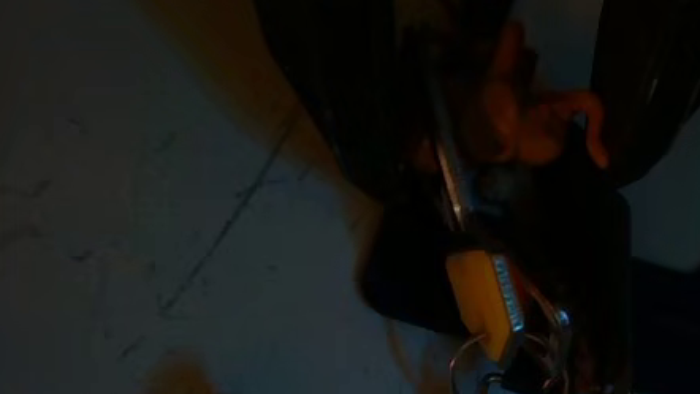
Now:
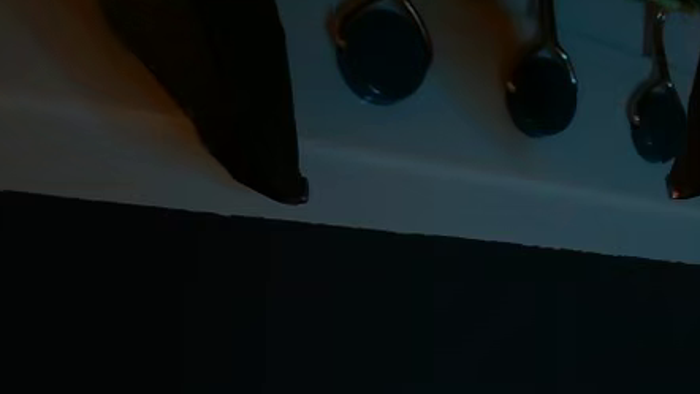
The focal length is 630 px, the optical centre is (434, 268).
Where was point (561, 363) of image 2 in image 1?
out of view
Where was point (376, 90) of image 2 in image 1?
out of view
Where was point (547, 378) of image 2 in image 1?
out of view
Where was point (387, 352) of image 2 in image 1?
out of view
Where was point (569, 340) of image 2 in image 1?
out of view
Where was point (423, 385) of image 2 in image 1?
out of view
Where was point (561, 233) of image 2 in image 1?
out of view
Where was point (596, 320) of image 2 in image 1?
out of view
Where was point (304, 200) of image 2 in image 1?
out of view
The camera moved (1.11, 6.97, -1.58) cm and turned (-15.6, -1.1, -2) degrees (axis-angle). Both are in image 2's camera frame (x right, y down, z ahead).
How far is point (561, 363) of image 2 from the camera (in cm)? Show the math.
In image 1: out of view, so can't triangulate
Estimated depth ≈ 15.2 cm
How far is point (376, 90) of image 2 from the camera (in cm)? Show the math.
In image 1: out of view, so can't triangulate
Estimated depth ≈ 12.3 cm
